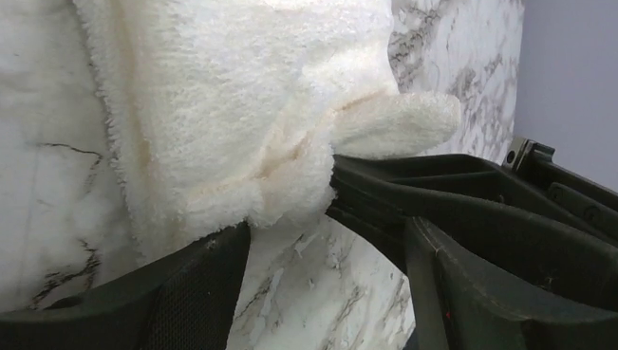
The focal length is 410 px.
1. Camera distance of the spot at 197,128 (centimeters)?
12.6
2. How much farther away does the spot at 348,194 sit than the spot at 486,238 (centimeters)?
3.6
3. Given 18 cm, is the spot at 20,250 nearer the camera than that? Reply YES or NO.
YES
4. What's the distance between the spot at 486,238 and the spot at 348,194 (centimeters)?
5.6
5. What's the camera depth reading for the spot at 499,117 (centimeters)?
57.5
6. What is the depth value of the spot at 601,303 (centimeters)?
10.0
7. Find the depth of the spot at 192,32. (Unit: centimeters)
12.0
